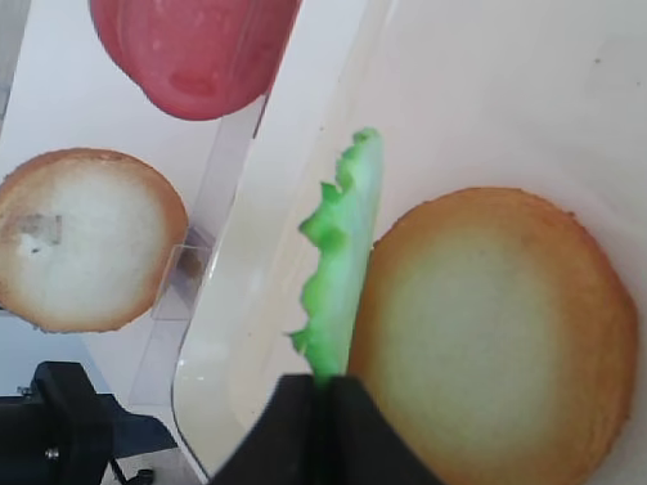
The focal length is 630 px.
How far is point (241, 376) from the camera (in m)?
0.295
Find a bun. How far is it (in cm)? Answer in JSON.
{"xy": [493, 341], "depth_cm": 17.8}
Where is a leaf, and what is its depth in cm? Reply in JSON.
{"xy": [338, 257], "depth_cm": 12.4}
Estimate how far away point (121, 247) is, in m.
0.308
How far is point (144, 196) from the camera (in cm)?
30.4
